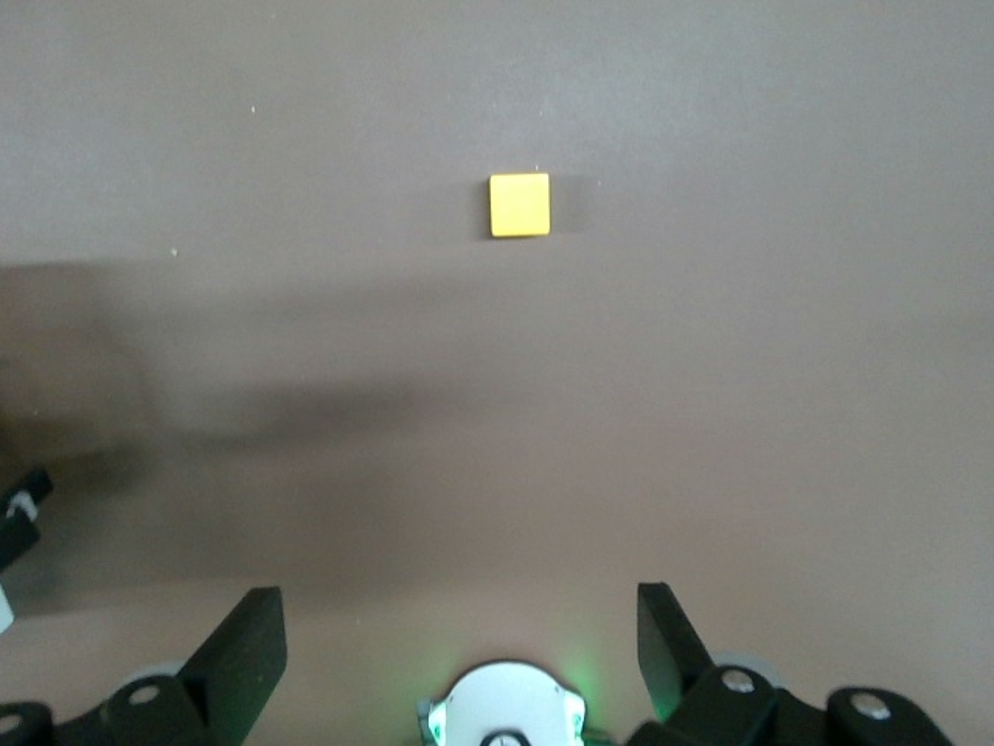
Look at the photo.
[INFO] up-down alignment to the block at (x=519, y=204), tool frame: 167 mm up
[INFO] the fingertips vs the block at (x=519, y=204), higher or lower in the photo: lower
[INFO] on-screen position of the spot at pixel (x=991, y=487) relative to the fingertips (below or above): above
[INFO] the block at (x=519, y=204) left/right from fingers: 31 mm right
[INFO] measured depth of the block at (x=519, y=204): 534 mm
